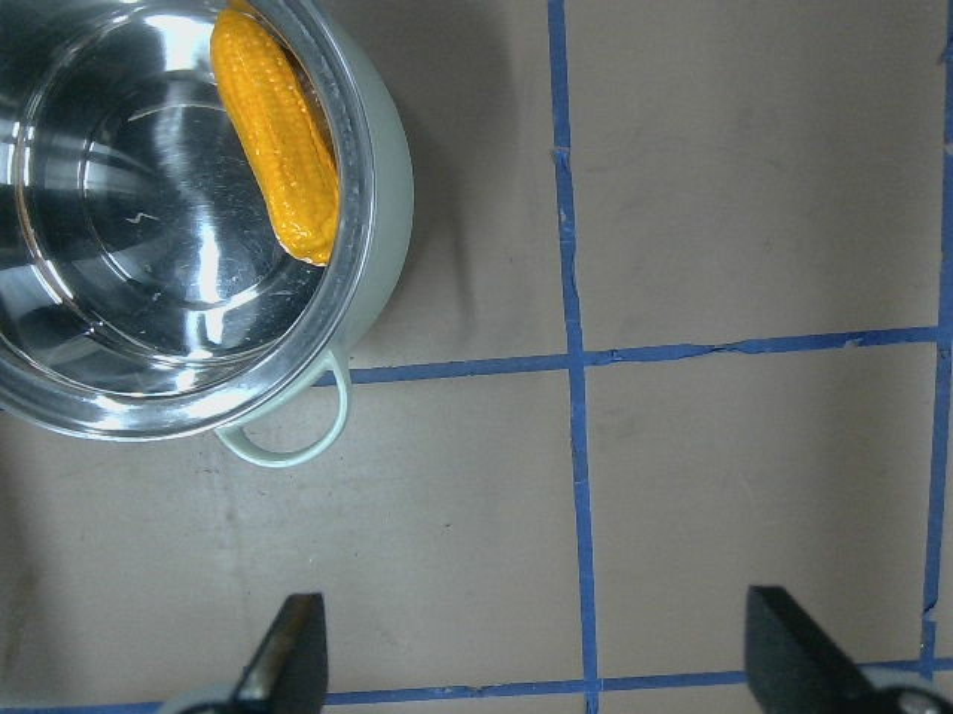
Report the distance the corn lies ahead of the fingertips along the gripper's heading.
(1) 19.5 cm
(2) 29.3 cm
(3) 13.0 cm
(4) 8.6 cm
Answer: 1
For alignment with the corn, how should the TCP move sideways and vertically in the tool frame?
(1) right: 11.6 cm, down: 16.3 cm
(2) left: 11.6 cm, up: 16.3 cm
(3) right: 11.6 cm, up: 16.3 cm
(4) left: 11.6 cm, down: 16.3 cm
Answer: 2
